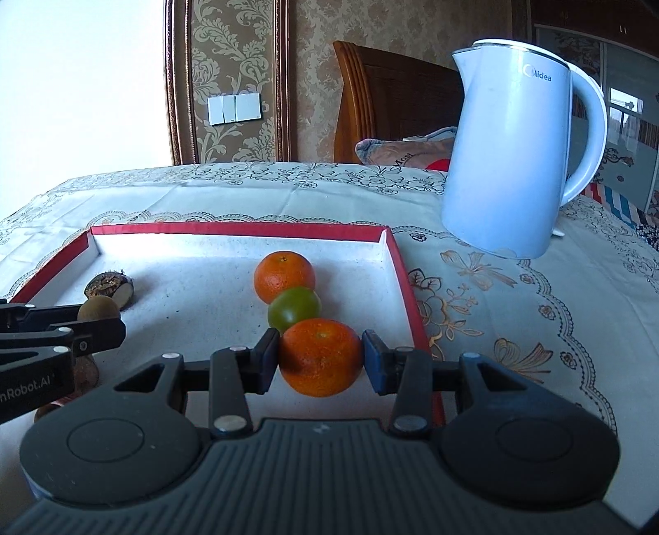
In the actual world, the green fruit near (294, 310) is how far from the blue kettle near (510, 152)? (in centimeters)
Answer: I'd say 26.1 centimeters.
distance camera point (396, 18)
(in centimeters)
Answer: Somewhere near 108.1 centimeters.
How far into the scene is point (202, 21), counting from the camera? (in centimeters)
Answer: It's roughly 66.0 centimeters from the lens.
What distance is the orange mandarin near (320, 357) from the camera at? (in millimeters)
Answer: Its depth is about 121 millimeters.
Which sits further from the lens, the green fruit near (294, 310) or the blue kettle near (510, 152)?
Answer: The blue kettle is the farther one.
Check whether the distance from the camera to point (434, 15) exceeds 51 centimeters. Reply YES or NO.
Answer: YES.
